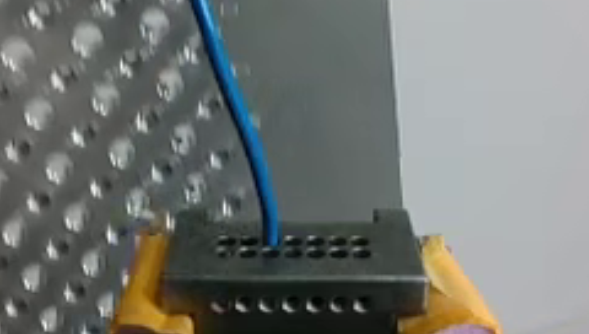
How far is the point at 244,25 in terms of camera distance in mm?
223

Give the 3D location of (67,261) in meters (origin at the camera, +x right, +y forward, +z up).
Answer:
(-0.077, 0.251, -0.032)

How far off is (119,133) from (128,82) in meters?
0.018

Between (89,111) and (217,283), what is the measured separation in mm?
129

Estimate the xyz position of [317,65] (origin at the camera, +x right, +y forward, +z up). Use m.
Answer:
(0.007, 0.236, 0.033)

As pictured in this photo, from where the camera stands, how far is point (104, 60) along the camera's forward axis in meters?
0.219

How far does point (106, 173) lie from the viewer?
0.779 feet

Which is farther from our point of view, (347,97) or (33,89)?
(347,97)

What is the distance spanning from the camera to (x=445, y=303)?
0.117 m

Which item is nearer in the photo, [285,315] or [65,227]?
[285,315]

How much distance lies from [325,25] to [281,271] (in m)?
0.131

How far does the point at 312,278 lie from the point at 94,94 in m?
0.133

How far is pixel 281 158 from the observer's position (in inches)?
9.84

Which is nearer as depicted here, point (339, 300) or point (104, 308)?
point (339, 300)

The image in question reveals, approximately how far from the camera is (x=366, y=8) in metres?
0.230

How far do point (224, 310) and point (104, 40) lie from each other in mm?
126

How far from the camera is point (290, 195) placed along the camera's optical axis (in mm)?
258

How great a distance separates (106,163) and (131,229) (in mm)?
27

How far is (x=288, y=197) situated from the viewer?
259 millimetres

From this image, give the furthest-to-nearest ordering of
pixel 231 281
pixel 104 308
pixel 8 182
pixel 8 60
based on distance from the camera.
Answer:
1. pixel 104 308
2. pixel 8 182
3. pixel 8 60
4. pixel 231 281

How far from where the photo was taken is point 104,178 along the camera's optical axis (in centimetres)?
23.8

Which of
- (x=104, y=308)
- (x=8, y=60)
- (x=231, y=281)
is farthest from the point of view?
(x=104, y=308)

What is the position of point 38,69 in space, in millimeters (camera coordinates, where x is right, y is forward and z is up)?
(-75, 215, 28)
